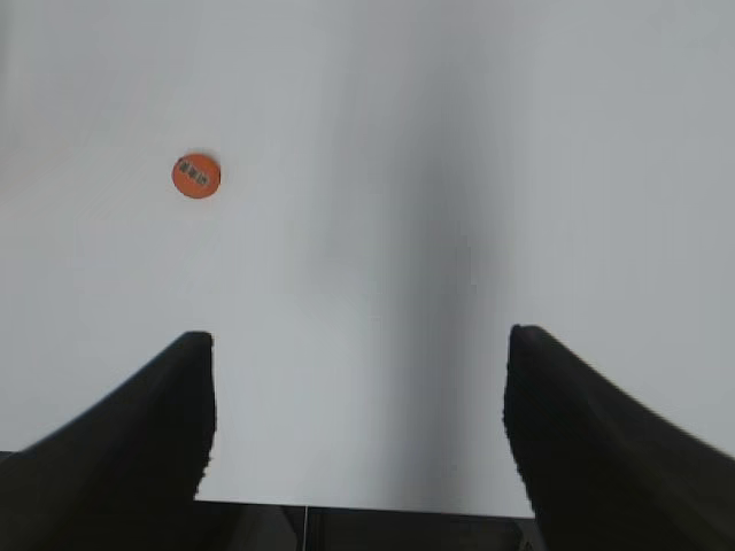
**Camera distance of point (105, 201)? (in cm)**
37 centimetres

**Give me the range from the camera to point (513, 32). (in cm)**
38 centimetres

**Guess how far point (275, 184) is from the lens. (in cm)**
37 centimetres

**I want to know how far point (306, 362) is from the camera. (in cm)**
37 centimetres

